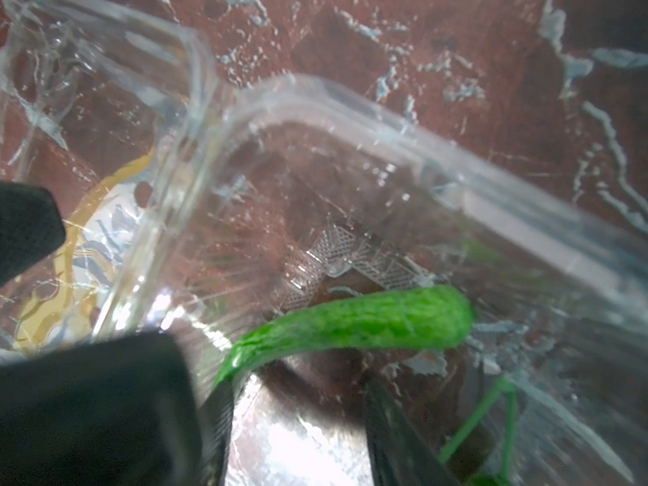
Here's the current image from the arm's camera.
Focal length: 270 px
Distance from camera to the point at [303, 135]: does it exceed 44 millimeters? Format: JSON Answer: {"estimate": true}
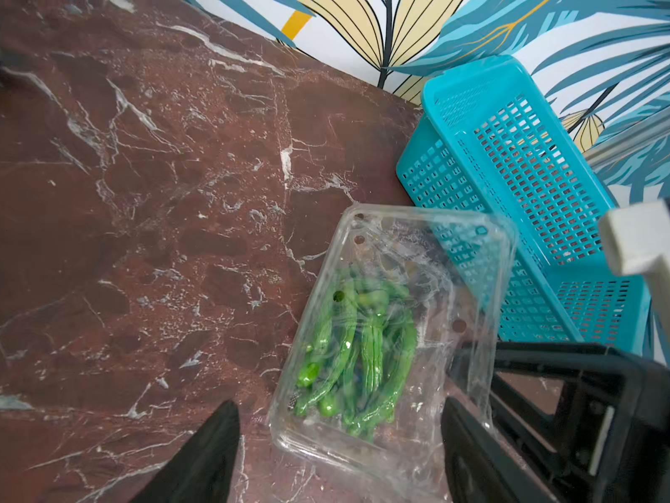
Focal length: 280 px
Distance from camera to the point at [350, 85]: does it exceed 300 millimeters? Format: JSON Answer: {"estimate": true}
